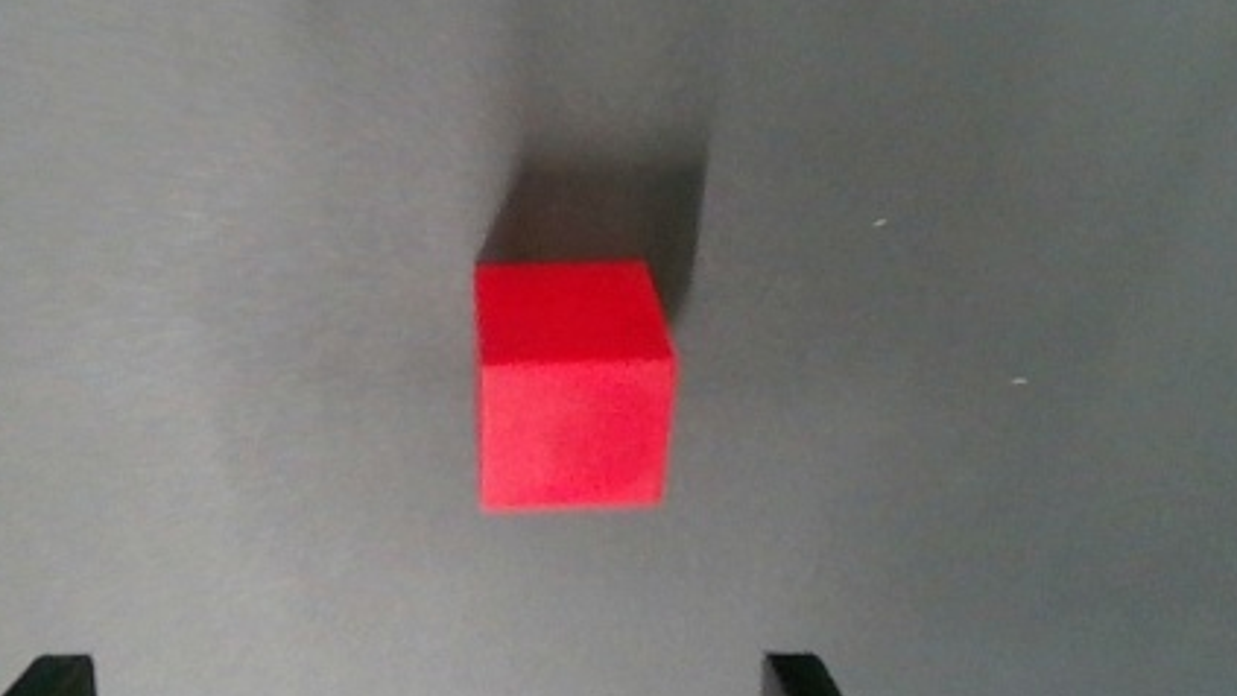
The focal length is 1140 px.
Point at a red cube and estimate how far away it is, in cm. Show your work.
Pixel: (574, 334)
Endpoints: (574, 265), (580, 505)
Apparent size = √((580 − 574)² + (505 − 265)²) = 240 px
True size ≈ 4.7 cm
Depth = focal length × true size ÷ apparent size = 1140 × 4.7 ÷ 240 = 22.3 cm
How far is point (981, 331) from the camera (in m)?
0.243
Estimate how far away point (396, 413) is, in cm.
25.0
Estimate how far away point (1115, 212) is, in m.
0.228
